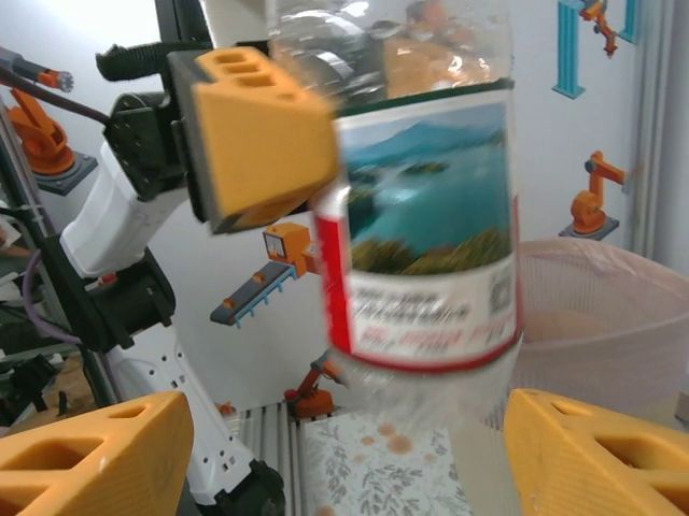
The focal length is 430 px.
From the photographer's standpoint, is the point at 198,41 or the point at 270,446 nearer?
the point at 198,41

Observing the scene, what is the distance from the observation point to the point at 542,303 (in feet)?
1.919

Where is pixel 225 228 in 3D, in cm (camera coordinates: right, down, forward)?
(-3.6, -0.9, 12.8)

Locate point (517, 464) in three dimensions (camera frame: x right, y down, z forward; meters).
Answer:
(0.036, 0.044, 0.088)

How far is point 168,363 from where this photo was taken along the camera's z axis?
43.5cm

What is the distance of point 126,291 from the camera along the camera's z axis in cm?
41.6

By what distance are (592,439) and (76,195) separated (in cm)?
75.6

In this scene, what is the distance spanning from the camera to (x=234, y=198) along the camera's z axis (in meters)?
0.110

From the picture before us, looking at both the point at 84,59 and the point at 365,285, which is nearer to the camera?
the point at 365,285

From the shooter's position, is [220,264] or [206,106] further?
[220,264]

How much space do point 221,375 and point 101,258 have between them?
46.1cm

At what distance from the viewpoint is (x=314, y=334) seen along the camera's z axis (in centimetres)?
79.1

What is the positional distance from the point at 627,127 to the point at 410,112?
86.2 centimetres

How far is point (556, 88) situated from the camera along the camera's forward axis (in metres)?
0.718

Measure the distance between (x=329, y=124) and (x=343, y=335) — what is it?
0.052 meters

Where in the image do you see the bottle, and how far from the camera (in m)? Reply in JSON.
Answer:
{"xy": [432, 215], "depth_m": 0.091}

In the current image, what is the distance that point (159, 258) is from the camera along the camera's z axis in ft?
2.305

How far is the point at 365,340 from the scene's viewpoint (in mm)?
105
